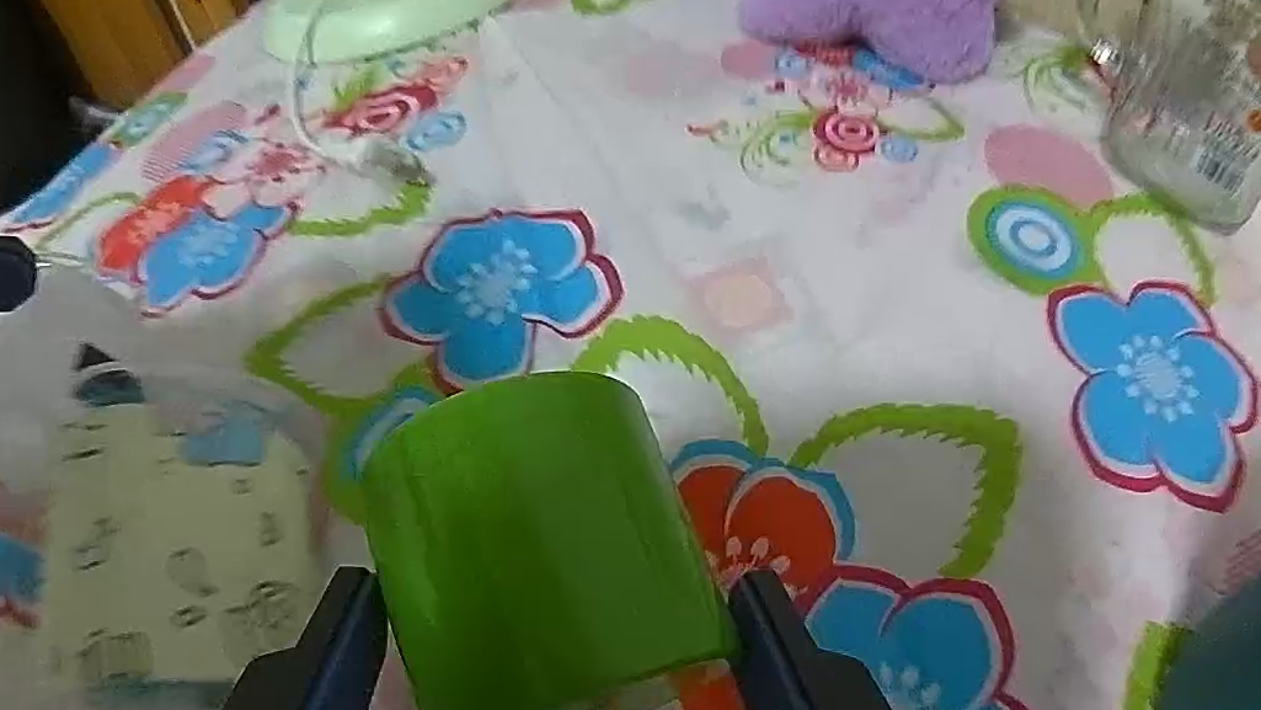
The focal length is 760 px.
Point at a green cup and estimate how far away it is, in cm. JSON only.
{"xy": [544, 574], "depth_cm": 9.8}
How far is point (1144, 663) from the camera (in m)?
0.138
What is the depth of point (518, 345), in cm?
22.9
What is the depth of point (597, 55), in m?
0.326
